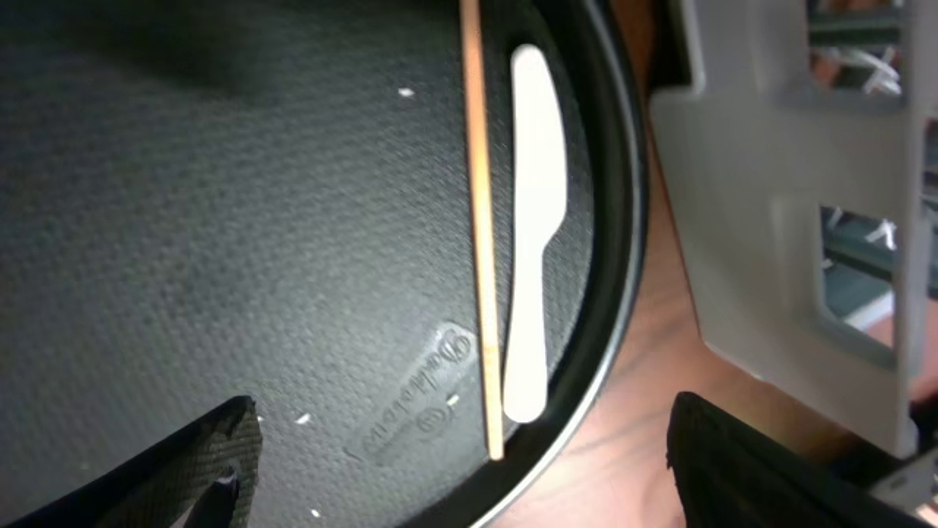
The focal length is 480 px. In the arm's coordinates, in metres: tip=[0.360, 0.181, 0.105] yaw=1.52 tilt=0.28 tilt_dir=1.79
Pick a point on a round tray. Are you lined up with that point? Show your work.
Round tray: pixel (236, 219)
Going straight down, the gripper lands at: (392, 253)
Gap right in the picture: about -0.058 m
Gap up in the picture: about 0.018 m
Picture right, in the arm's axes = (cos(yaw), sin(yaw)) = (cos(1.52), sin(1.52)) = (0.051, 0.999)
Picture up, in the arm's axes = (-sin(yaw), cos(yaw)) = (-0.999, 0.051)
Move = gap right * picture right + gap up * picture up = -0.058 * (0.051, 0.999) + 0.018 * (-0.999, 0.051) = (-0.021, -0.057) m
New position = tip + move = (0.360, 0.181) + (-0.021, -0.057) = (0.339, 0.124) m
Distance to move = sqrt((-0.021)^2 + (-0.057)^2) = 0.061 m
Lined up (within 0.02 m)? 0.061 >= 0.02, so no
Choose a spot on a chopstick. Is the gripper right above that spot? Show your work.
Chopstick: pixel (474, 75)
Going straight down, the gripper lands at: (392, 253)
Gap right in the picture: about 0.032 m
Gap up in the picture: about 0.069 m
Picture right, in the arm's axes = (cos(yaw), sin(yaw)) = (cos(1.52), sin(1.52)) = (0.051, 0.999)
Picture up, in the arm's axes = (-sin(yaw), cos(yaw)) = (-0.999, 0.051)
Move = gap right * picture right + gap up * picture up = 0.032 * (0.051, 0.999) + 0.069 * (-0.999, 0.051) = (-0.067, 0.035) m
New position = tip + move = (0.360, 0.181) + (-0.067, 0.035) = (0.293, 0.216) m
Distance to move = sqrt((-0.067)^2 + 0.035^2) = 0.076 m
Lined up (within 0.02 m)? 0.076 >= 0.02, so no
